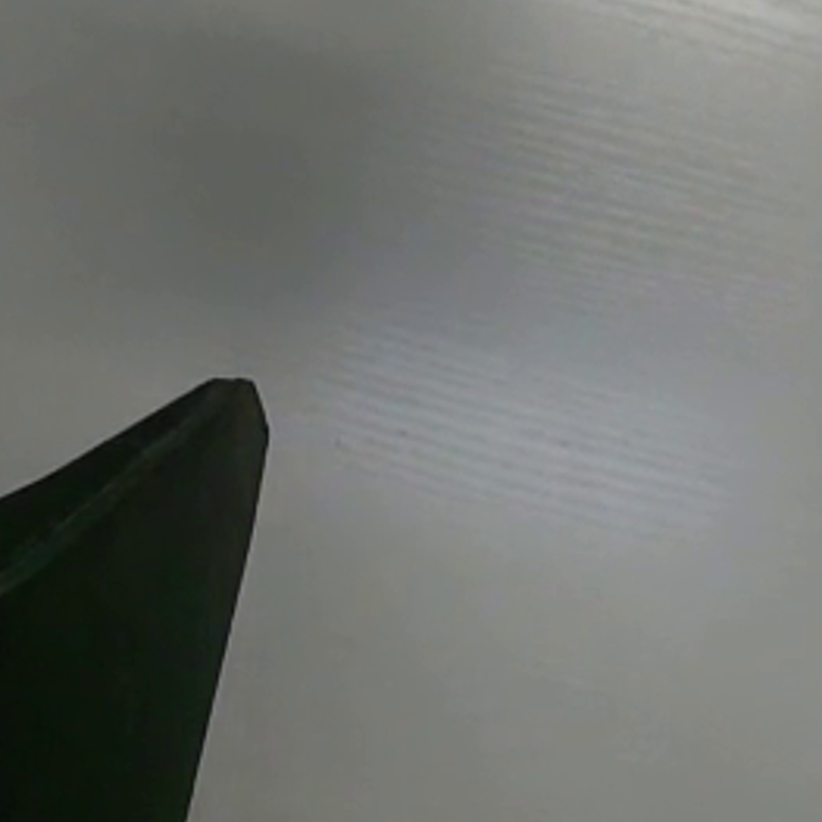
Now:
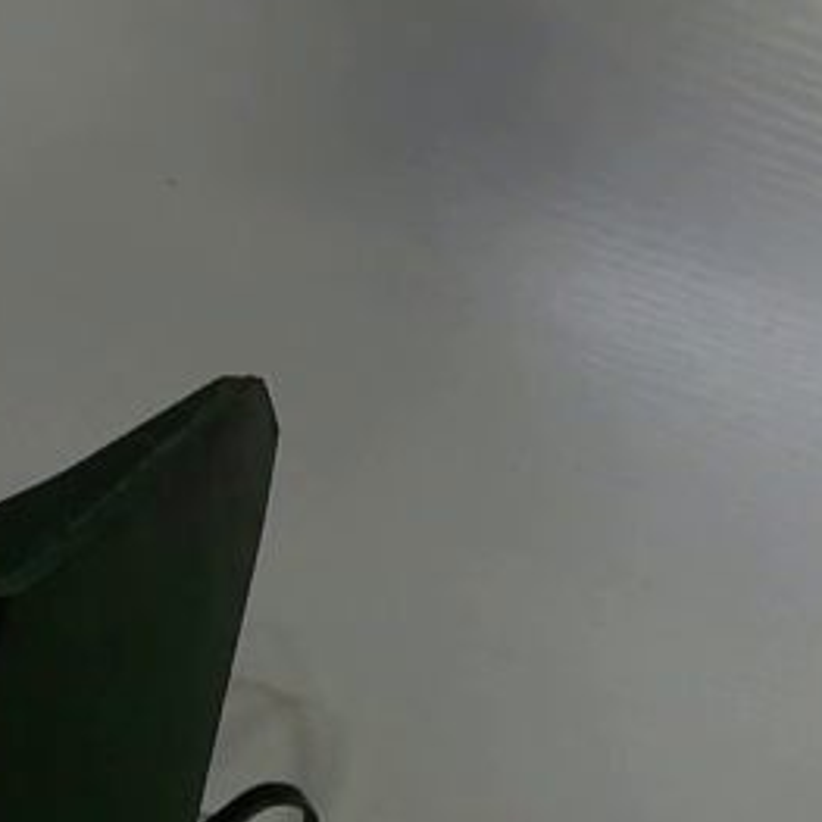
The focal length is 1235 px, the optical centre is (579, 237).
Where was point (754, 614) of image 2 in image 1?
[591, 554]
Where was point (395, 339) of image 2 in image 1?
[201, 321]
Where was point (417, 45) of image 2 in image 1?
[191, 17]
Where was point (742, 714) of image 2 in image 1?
[594, 662]
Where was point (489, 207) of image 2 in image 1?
[280, 173]
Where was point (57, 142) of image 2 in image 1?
out of view
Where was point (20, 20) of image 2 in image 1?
out of view
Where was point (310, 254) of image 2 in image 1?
[104, 244]
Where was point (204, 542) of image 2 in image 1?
on the gripper
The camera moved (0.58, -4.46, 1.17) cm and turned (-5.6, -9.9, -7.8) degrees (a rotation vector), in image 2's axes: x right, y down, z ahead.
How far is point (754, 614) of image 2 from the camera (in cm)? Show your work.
Match in image 1: (591, 554)
Lens distortion: small
Corrected for the turn = (591, 554) rotated by (5.6, 9.9, 7.8) degrees = (769, 445)
Shift in y = 445 - 614 = -169 px
Pixels from centre = 445 - 237 = 208 px
Depth = (focal length * move down - pixels from centre * move ahead) / shift = (1235 * (-4.46) - 208 * 1.17) / (-169) = (-5508.1 - 243.36) / (-169) = -5751.46 / (-169) = 34.0 cm
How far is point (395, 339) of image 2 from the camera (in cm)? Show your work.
Match in image 1: (201, 321)
Lens distortion: small
Corrected for the turn = (201, 321) rotated by (5.6, 9.9, 7.8) degrees = (425, 163)
Shift in y = 163 - 339 = -176 px
Pixels from centre = 163 - 237 = -74 px
Depth = (focal length * move down - pixels from centre * move ahead) / shift = (1235 * (-4.46) - (-74) * 1.17) / (-176) = (-5508.1 - (-86.58)) / (-176) = -5421.52 / (-176) = 30.8 cm
